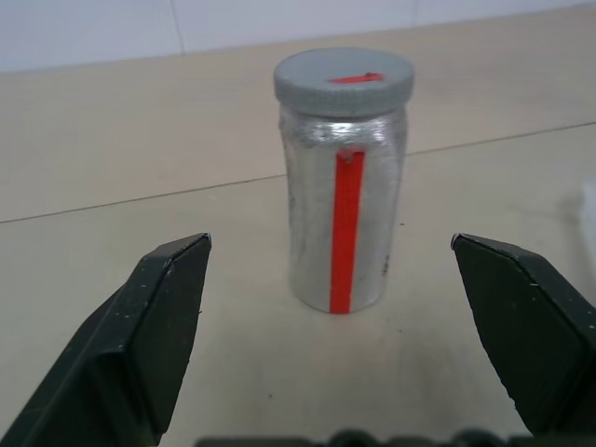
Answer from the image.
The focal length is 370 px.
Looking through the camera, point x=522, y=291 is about 0.072 metres away.
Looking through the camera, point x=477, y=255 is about 0.091 metres away.
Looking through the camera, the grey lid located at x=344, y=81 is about 0.120 metres away.
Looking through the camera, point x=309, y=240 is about 0.158 metres away.
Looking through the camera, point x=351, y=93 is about 0.115 metres away.
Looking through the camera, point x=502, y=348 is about 0.079 metres away.
